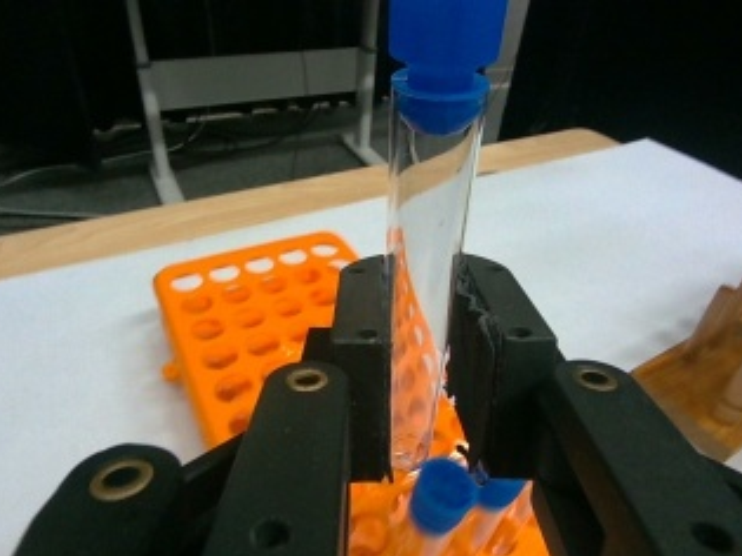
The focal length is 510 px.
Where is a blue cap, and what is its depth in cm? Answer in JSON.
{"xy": [444, 500], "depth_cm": 13.1}
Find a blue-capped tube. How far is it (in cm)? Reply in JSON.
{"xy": [446, 31], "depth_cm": 5.5}
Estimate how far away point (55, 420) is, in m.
0.276
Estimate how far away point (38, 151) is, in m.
1.601
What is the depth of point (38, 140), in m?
1.570
